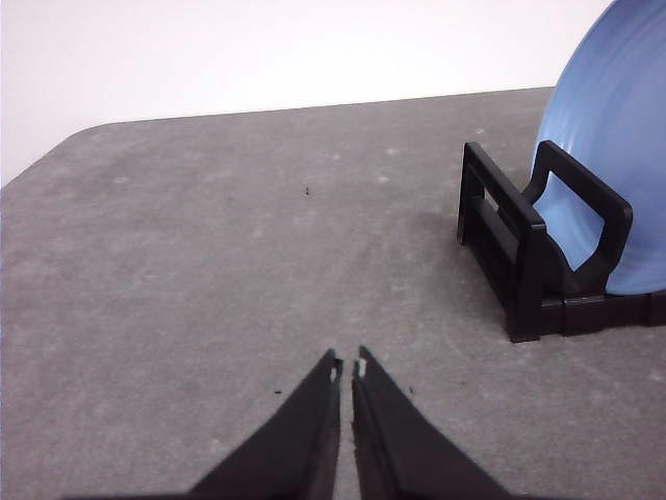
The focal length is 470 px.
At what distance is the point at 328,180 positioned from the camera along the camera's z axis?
1.609ft

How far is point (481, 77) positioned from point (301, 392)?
0.678m

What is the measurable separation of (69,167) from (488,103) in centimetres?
55.2

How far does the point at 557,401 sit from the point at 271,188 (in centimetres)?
33.6

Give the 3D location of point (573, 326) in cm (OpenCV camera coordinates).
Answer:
(13.3, 4.5, 27.8)

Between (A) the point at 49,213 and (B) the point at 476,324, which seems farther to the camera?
(A) the point at 49,213

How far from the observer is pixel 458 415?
242mm

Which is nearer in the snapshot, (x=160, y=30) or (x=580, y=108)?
(x=580, y=108)

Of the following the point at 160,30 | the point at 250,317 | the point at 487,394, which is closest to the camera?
the point at 487,394

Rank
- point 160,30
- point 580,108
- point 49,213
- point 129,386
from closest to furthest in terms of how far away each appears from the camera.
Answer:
point 129,386 → point 580,108 → point 49,213 → point 160,30

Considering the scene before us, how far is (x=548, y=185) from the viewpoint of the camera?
1.157 ft

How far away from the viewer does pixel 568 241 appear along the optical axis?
33.1 cm

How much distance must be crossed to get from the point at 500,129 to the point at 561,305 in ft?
1.151

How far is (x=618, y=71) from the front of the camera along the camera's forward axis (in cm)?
32.4

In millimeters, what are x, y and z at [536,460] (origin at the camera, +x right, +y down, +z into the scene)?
(87, 97, 218)

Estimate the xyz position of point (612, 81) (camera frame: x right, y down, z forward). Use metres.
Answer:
(0.184, -0.116, 0.328)

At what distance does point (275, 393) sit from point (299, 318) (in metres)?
0.062

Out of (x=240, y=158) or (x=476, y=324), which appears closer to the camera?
(x=476, y=324)

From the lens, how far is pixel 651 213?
286 millimetres

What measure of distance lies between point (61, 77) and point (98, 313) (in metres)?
0.507

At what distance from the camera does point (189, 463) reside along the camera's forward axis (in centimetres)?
23.1

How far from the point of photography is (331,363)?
0.116m

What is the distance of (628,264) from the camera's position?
0.281m
